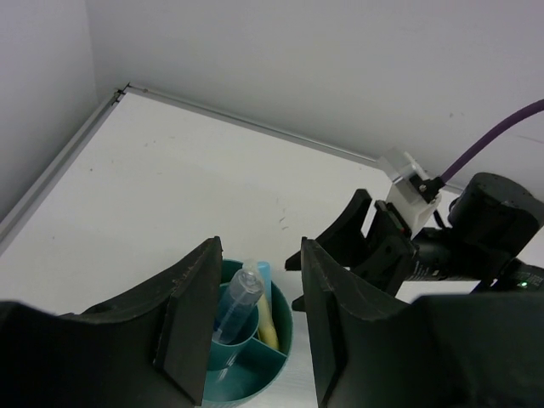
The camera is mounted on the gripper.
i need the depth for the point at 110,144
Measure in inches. The point at 110,144 sits about 21.9 inches away.
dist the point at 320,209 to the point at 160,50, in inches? About 17.3 inches, straight-line.
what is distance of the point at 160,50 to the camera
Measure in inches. Roughly 25.5 inches.
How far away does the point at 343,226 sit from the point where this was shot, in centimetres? 33.5 centimetres, roughly.
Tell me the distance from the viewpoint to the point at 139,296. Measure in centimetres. It's about 8.4 centimetres away.
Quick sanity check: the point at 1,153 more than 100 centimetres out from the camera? No.
